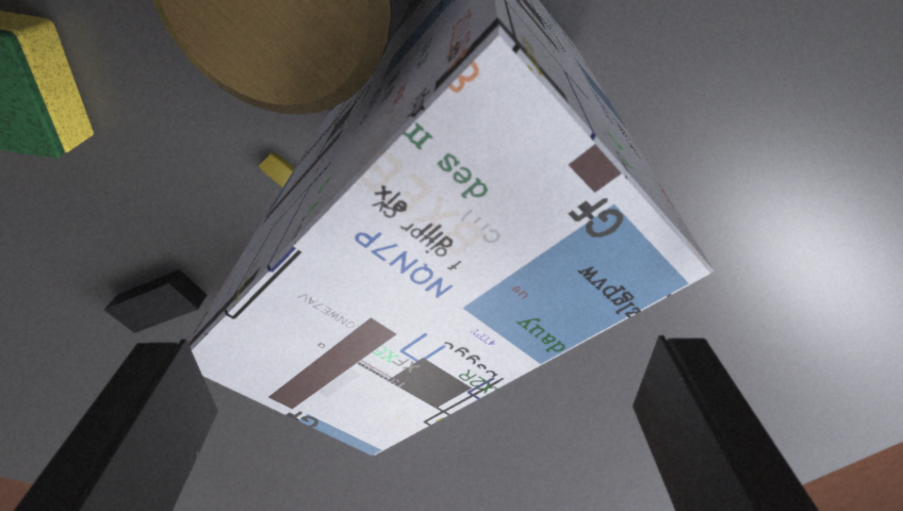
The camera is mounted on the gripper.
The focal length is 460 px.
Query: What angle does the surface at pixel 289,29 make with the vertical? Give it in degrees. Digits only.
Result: 90
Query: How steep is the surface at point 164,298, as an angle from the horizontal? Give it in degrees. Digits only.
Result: 0
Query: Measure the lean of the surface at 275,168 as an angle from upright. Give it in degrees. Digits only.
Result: 89
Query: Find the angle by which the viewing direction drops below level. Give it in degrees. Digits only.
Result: 51
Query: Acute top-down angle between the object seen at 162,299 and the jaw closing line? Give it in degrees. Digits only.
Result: 26
